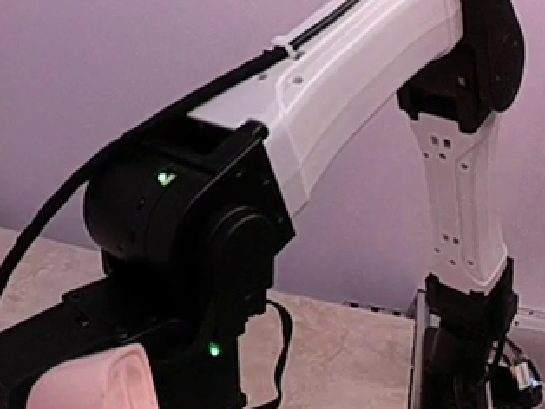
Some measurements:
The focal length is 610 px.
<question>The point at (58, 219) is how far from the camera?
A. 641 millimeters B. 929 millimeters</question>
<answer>B</answer>
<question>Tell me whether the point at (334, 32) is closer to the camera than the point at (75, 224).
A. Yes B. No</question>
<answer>A</answer>
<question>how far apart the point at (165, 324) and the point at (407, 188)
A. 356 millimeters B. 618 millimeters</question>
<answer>B</answer>
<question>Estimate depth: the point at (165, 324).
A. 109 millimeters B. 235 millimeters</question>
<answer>B</answer>
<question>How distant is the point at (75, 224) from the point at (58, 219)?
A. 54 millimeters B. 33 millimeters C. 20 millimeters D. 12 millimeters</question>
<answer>B</answer>
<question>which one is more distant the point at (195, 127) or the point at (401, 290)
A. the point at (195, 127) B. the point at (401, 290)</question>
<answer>B</answer>
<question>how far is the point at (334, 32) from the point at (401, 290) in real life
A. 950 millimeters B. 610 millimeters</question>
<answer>B</answer>
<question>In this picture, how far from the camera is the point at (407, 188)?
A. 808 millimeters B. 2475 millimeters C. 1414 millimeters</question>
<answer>A</answer>
